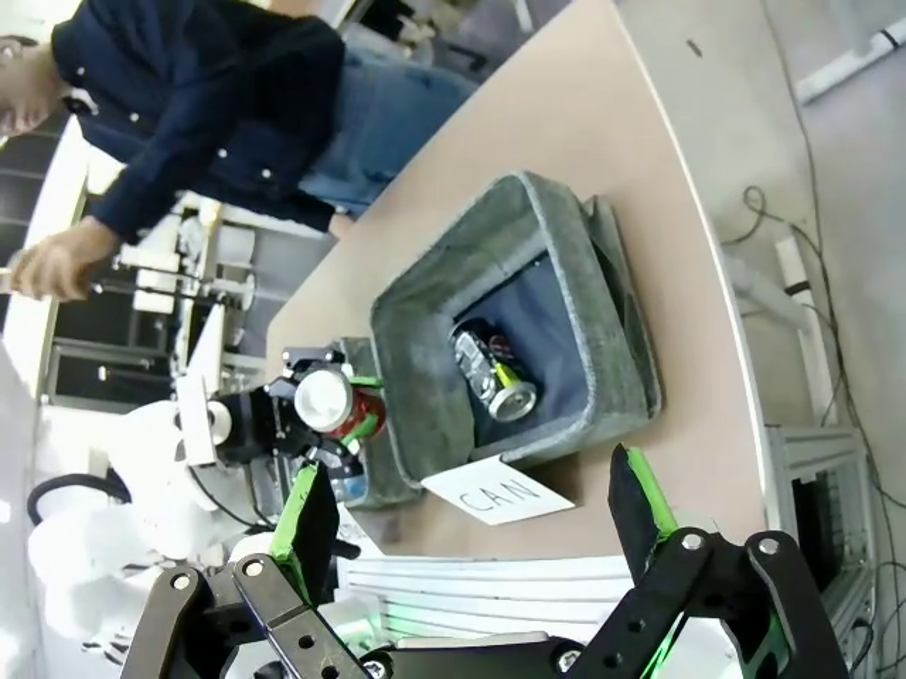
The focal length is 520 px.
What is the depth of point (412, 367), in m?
0.61
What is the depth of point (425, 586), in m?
0.76
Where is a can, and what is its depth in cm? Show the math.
Pixel: (496, 375)
Endpoints: (464, 323), (521, 416)
Span in the image = √((521 - 464)² + (416 - 323)²) = 109 px
True span ≈ 11.5 cm
Distance from the camera = focal length × true span / span in the image = 520 × 11.5 / 109 = 54.9 cm
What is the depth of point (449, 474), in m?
0.46
